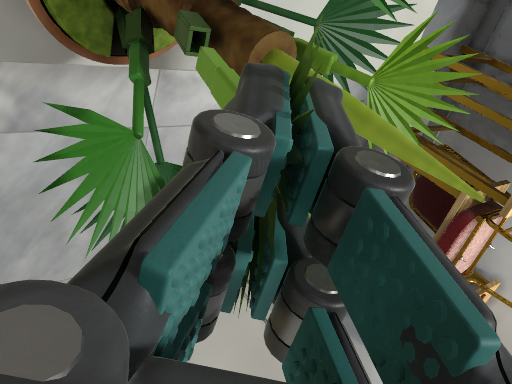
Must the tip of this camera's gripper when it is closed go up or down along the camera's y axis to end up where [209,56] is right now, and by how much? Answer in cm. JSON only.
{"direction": "up", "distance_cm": 5.1}

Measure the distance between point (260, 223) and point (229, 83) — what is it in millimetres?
68

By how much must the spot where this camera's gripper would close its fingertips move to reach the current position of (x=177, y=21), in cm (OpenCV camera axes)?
(-4.6, -8.8, 12.3)

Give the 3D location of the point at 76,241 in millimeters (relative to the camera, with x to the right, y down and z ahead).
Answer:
(-609, 168, 1582)

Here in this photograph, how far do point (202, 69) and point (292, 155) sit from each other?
4.26 inches

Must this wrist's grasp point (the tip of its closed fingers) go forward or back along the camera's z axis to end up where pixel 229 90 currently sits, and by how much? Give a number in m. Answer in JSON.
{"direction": "forward", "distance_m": 0.037}

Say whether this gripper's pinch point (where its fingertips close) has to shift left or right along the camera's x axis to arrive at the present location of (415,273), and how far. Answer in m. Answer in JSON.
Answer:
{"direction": "right", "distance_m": 0.019}

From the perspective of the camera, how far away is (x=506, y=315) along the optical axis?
2372 millimetres

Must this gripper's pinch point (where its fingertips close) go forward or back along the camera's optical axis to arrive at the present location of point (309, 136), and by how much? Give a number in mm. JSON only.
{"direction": "back", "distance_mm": 31}

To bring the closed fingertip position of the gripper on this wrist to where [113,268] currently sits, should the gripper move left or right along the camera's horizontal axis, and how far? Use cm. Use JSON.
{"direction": "left", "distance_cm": 2.0}

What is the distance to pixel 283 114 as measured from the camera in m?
0.101

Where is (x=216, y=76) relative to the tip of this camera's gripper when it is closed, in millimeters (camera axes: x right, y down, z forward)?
(-19, -40, 48)

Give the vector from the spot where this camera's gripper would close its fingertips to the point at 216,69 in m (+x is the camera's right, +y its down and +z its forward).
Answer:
(-0.019, -0.042, 0.049)

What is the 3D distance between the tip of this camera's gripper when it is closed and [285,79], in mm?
26

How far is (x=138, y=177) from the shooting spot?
0.828 feet

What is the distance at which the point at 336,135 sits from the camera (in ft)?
0.327

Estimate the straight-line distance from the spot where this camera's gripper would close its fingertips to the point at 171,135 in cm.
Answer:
147.2

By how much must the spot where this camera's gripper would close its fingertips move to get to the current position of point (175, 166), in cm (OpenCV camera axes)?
(-6.6, -1.5, 23.3)

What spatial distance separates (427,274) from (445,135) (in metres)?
2.655

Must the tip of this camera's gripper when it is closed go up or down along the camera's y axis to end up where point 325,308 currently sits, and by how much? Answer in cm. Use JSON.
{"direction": "down", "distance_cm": 2.9}
